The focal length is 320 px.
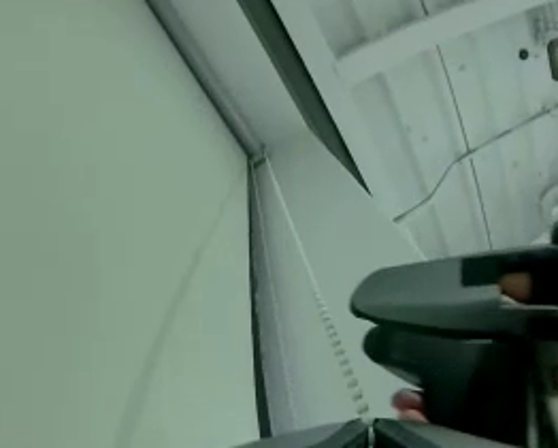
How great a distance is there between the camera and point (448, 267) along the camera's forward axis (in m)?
0.131

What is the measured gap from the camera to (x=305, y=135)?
103.9cm

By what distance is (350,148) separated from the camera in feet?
4.170

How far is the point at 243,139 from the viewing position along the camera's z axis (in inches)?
40.92

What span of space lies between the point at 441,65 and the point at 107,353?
65.24 inches

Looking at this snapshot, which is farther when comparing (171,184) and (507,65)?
(507,65)

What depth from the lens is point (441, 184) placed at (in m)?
1.625

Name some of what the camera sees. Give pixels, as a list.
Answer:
- bead chain [320, 301]

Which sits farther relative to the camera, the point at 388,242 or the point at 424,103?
the point at 424,103

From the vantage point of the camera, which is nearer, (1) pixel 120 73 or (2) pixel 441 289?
(2) pixel 441 289

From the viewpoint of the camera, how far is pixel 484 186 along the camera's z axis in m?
1.648

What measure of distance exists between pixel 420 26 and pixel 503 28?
0.619 metres

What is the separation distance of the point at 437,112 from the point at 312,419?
1570 mm

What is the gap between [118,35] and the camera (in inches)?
19.93

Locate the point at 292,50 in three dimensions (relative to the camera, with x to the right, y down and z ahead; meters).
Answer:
(0.030, -0.715, 1.284)

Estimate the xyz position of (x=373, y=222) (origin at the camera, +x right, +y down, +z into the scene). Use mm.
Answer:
(142, -3, 474)

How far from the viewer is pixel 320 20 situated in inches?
48.81

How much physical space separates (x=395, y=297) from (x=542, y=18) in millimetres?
2024
